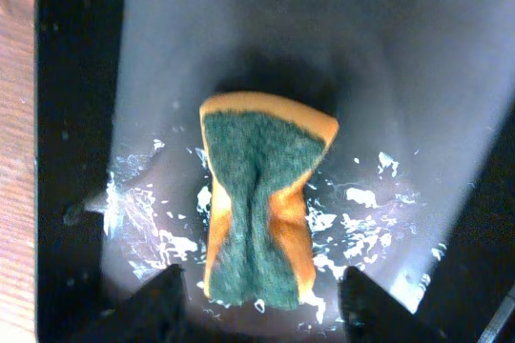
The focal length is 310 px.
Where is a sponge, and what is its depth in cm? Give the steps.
Position in the image: (260, 214)
Opposite edges: (255, 299), (270, 95)
Size in pixels = sqrt((270 - 255)^2 + (299 - 95)^2) = 205 px
True size: about 8.7 cm
Depth = focal length * true size / size in pixels = 310 * 8.7 / 205 = 13.2 cm
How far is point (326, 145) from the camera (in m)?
0.11
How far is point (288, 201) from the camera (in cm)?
12.4
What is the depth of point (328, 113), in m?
0.14
